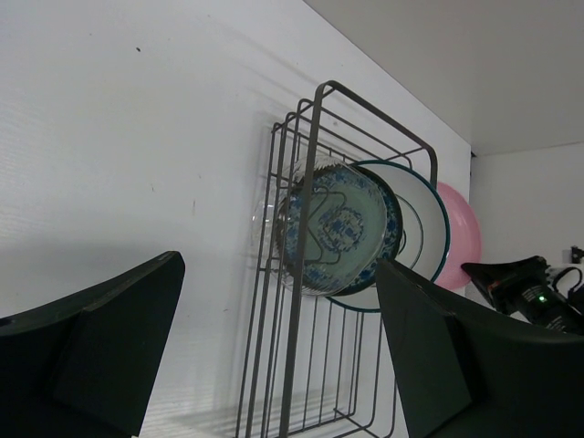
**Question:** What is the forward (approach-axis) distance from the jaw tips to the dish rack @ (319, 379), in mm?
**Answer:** The dish rack @ (319, 379) is 63 mm ahead.

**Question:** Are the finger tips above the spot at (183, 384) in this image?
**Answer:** Yes.

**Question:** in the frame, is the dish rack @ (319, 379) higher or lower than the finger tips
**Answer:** The dish rack @ (319, 379) is lower in the frame.

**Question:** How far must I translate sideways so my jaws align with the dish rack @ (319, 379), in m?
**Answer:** Approximately 0.043 m to the right.

